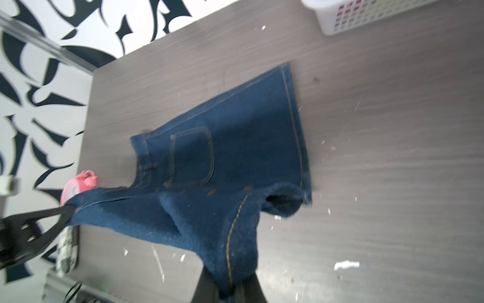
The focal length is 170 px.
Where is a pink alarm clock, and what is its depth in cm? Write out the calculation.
Location: (84, 182)
Edges: (61, 195), (95, 175)
Apparent size = √((95 - 61)² + (195 - 175)²) = 39 px
Physical size ≈ 13.0 cm
Distance = focal length · physical size / apparent size = 170 · 13.0 / 39 = 56.7 cm
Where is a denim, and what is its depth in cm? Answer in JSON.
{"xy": [222, 166], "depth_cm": 36.1}
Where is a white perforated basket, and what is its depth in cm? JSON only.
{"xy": [341, 15], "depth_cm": 26.4}
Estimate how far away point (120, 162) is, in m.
0.523
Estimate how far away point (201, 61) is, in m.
0.453
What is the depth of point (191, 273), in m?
0.356
